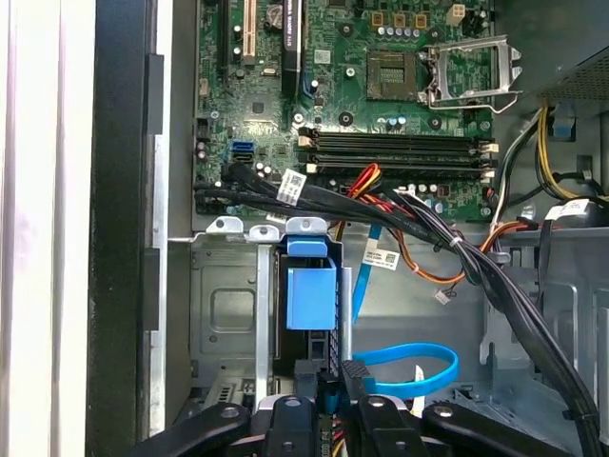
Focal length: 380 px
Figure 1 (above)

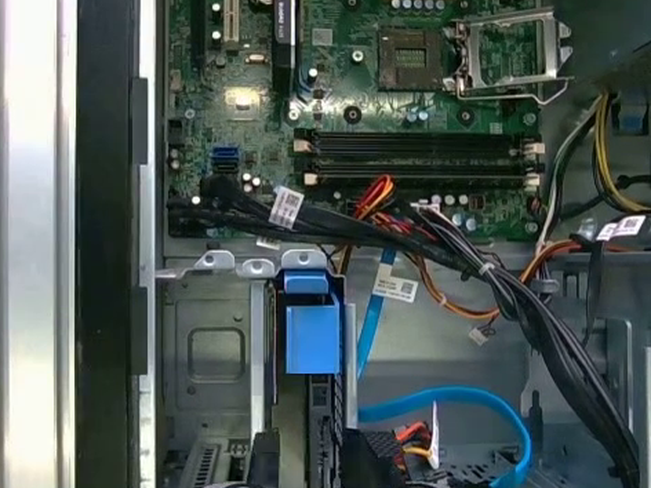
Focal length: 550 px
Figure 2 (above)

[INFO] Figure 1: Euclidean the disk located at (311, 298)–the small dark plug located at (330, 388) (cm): 4
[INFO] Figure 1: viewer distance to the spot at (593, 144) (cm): 33
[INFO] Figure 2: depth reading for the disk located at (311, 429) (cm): 22
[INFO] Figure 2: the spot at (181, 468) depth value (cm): 32
